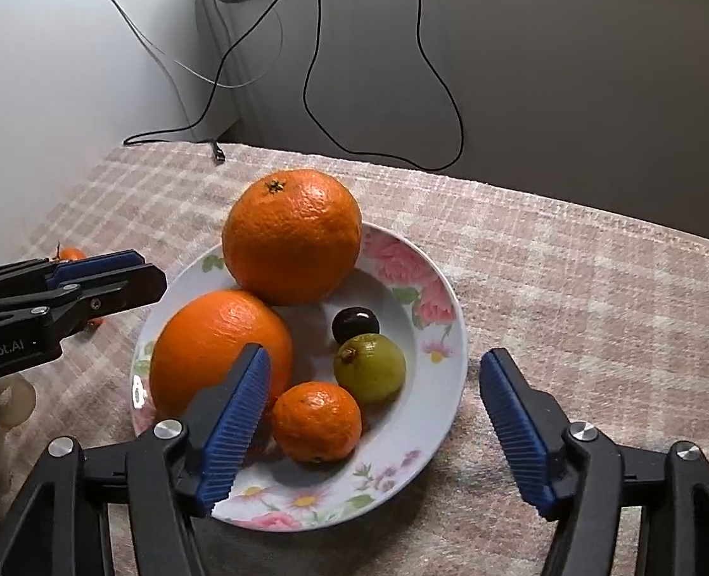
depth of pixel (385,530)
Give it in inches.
Around 6.0 in
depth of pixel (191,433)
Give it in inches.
Around 3.1 in
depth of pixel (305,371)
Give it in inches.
Around 8.2 in
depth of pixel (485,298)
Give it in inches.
Around 8.8 in
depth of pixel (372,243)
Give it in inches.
Around 8.8 in
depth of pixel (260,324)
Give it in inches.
Around 6.5 in
